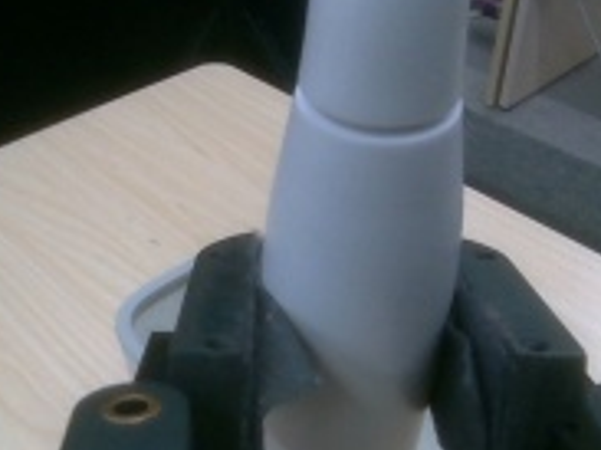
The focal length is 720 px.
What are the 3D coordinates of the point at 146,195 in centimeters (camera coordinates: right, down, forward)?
(-11.5, -2.2, 52.9)

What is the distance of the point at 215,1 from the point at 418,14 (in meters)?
1.47

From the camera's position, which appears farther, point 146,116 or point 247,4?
point 247,4

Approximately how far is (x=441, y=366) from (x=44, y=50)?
1.24 metres

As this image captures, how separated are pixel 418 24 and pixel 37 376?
37.9 cm

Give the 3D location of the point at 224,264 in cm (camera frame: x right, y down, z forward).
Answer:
(-1.0, 0.5, 9.4)

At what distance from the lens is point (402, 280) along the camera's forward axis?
0.273 ft

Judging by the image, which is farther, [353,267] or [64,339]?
[64,339]

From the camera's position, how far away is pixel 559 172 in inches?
66.66

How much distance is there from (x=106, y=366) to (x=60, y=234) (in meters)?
0.13

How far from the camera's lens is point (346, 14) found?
71 millimetres

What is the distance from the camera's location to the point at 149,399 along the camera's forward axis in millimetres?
70

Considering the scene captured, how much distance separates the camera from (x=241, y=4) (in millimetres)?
1518

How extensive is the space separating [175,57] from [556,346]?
1453 mm

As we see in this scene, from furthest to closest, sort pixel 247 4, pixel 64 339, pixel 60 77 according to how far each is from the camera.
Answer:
pixel 247 4 > pixel 60 77 > pixel 64 339

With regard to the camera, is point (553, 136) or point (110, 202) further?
point (553, 136)

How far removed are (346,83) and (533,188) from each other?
1.68 m

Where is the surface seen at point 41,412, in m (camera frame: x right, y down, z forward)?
(-0.141, 0.102, 0.379)

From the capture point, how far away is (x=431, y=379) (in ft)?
0.31

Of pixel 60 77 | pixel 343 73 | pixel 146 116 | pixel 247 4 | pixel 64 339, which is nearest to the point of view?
pixel 343 73

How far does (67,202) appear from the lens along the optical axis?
0.52 metres

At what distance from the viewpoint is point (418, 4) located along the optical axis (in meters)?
0.07

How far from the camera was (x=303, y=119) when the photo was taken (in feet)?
0.26
